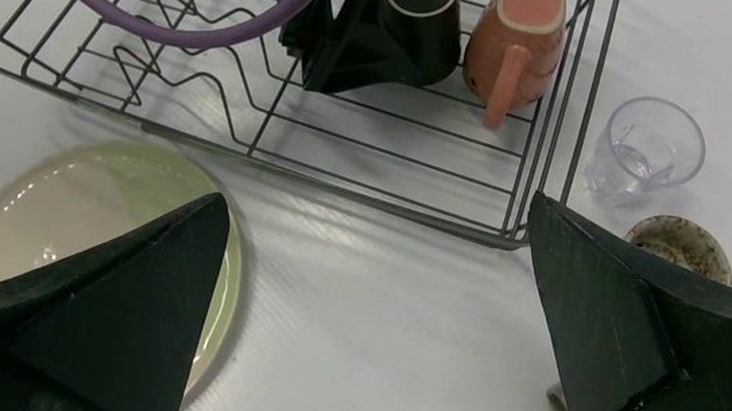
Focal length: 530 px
Q1. Would the pink mug appear on the left or right if this photo were shown mirrored?
A1. Left.

Q2. If the camera were rotated 180 degrees about its viewing axis, would the pink mug appear to the left of the gripper?
A2. Yes.

